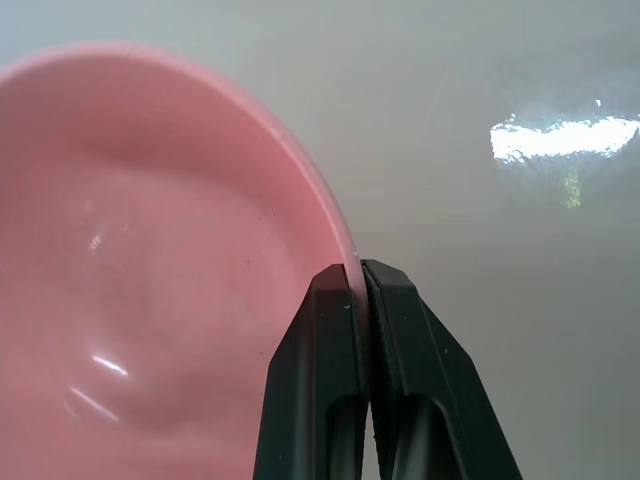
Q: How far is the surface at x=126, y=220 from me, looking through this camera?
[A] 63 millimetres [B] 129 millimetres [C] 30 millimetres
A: B
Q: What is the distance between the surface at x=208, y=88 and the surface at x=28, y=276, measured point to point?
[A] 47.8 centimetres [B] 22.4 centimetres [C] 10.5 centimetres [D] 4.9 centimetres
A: C
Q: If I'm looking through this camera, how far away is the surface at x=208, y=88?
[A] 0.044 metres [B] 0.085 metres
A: B
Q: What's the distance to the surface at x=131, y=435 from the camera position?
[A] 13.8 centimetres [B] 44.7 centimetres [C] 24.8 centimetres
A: A
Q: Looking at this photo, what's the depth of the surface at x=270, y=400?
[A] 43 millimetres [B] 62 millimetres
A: B
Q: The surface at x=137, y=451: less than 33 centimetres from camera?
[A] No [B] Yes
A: B
